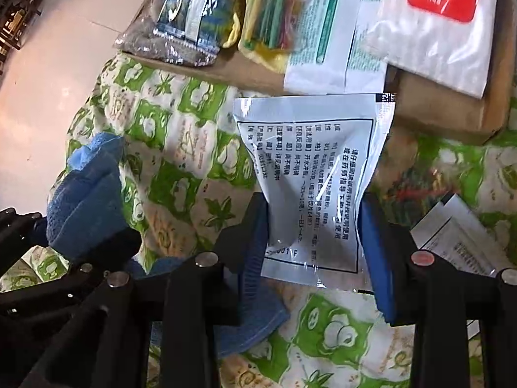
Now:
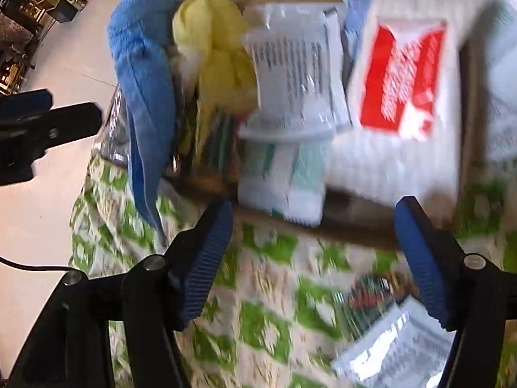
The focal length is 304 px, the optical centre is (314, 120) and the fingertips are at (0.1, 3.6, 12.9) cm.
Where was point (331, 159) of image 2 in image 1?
[375, 29]
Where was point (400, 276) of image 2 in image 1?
[442, 174]
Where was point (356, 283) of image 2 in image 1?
[399, 178]
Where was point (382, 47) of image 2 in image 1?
out of view
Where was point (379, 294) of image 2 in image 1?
[422, 191]
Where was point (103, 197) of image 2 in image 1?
[114, 97]
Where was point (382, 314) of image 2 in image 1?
[426, 212]
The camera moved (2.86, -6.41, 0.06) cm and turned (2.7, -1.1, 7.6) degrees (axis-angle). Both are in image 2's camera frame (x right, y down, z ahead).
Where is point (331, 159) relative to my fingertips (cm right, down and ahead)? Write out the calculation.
Match in image 1: (375, 29)
Lens distortion: small
Corrected for the turn = (375, 29) rotated by (-2.7, 1.1, -7.6) degrees = (369, 37)
Parallax in y = 37 - 159 = -122 px
Pixels from centre = 37 - 120 = -83 px
Depth = (focal length * move down - pixels from centre * move ahead) / parallax = (304 * (-6.41) - (-83) * 0.06) / (-122) = (-1948.64 - (-4.98)) / (-122) = -1943.66 / (-122) = 15.9 cm
Right of the camera = (x - centre x) * depth / focal length = (331 - 314) * 15.9 / 304 = 0.9 cm
Down from the camera = (y - centre y) * depth / focal length = (159 - 120) * 15.9 / 304 = 2.0 cm
Offset = (right, down, depth) - fingertips = (0.9, 2.0, 15.9) - (0.1, 3.6, 12.9) = (0.8, -1.6, 3.0) cm
Would the fingertips close on that exact spot? no
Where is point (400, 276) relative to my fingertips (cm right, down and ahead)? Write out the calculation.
Match in image 1: (442, 174)
Lens distortion: too large to triangulate
Depth: about 15.8 cm
Right of the camera: about 5.1 cm
Down from the camera: about 9.2 cm
Offset = (right, down, depth) - fingertips = (5.1, 9.2, 15.8) - (0.1, 3.6, 12.9) = (5.0, 5.6, 2.9) cm
Would the fingertips close on that exact spot? no
